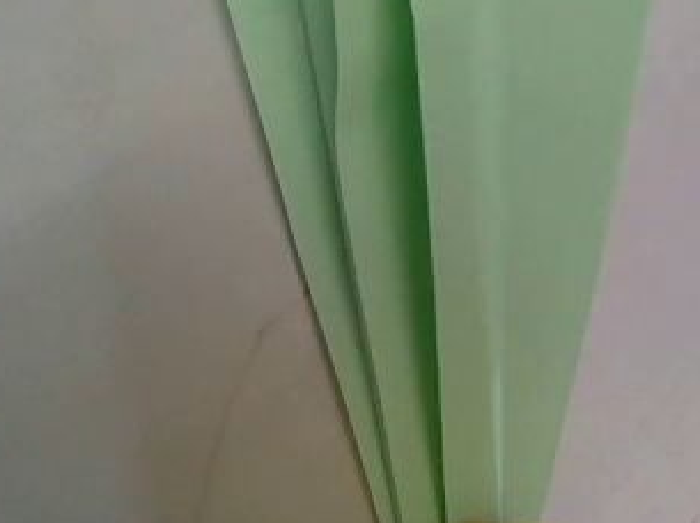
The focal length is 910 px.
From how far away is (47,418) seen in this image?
0.071 m

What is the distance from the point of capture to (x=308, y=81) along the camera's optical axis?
7.4cm

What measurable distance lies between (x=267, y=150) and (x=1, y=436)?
2.9 centimetres

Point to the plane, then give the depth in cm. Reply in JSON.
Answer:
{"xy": [506, 102], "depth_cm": 8.4}

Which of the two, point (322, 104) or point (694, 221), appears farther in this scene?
point (694, 221)

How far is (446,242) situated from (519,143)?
12mm

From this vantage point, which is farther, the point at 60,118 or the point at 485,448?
the point at 485,448

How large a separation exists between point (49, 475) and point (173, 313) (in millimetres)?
15

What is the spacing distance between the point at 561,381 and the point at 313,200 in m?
0.036

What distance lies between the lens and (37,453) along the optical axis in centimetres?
7.1

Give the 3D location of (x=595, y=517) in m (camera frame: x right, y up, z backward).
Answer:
(0.028, -0.029, -0.101)

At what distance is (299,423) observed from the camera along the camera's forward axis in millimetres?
81

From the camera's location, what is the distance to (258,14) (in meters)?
0.071

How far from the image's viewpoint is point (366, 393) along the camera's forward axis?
0.273 feet

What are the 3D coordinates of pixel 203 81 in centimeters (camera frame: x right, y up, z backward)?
(-1.1, 1.4, -7.0)

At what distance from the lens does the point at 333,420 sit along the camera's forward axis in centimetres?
8.2

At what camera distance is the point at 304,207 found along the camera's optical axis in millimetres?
76
